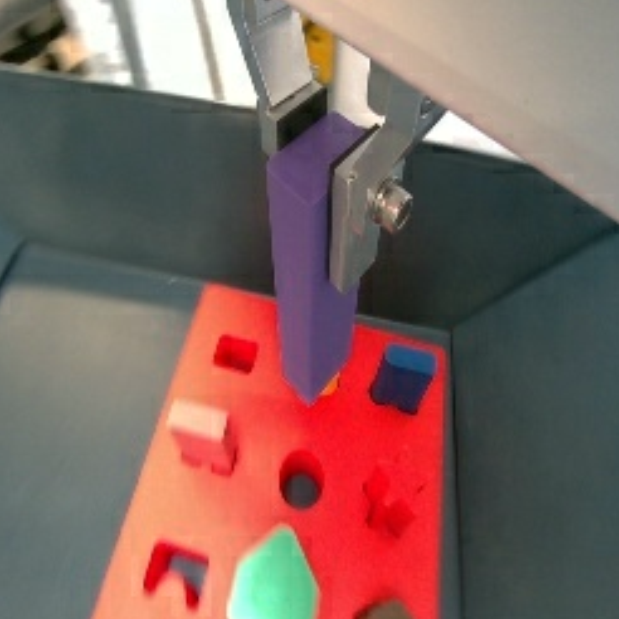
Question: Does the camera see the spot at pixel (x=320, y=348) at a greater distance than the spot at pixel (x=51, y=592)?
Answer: No.

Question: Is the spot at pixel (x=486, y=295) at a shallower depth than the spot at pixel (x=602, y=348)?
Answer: No.

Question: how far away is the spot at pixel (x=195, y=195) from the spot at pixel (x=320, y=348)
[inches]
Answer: 10.2

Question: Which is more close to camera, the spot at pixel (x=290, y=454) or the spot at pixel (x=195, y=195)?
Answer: spot at pixel (x=290, y=454)

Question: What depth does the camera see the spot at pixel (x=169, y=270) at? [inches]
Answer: 17.2

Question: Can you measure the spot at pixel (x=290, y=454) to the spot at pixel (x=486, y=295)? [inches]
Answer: 9.1

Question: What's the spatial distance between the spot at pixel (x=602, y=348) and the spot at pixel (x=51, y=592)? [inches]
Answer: 18.1

